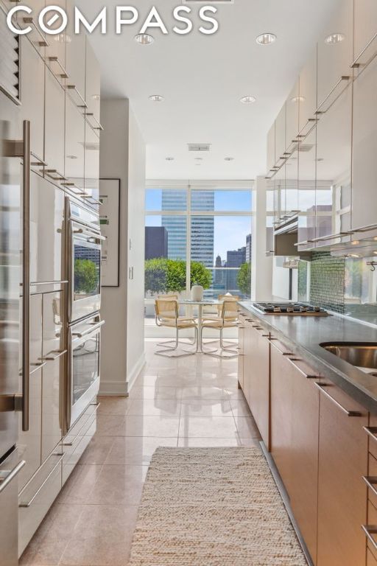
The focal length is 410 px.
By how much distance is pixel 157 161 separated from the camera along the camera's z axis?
655 centimetres

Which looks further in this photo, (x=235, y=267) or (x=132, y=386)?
(x=235, y=267)

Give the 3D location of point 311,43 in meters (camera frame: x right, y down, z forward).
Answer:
(0.93, -1.81, 3.09)

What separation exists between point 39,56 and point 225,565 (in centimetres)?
236

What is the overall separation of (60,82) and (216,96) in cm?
228

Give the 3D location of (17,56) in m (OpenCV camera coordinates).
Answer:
(-0.62, -0.82, 1.47)

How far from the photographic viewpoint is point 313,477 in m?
1.56

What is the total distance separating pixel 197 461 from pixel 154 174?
5.91 meters

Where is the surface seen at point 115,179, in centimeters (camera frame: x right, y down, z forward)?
(-75, -107, 421)

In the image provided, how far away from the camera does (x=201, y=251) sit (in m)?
8.30

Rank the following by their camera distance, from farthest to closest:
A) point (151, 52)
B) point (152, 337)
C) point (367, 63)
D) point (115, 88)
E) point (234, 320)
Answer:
point (152, 337), point (234, 320), point (115, 88), point (151, 52), point (367, 63)

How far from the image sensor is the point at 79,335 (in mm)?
2389

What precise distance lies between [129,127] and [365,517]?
4061mm

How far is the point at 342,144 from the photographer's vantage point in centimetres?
213

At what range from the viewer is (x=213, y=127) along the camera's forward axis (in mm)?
4949

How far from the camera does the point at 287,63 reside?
3404 millimetres

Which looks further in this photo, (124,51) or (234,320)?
(234,320)

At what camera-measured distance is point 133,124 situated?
4.54 metres

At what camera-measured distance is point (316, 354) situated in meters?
1.56

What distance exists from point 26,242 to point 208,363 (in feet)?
15.6

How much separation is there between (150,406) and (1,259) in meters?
2.94

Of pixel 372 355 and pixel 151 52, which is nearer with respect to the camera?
pixel 372 355

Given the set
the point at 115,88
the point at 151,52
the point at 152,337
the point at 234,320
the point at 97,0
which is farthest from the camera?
the point at 152,337
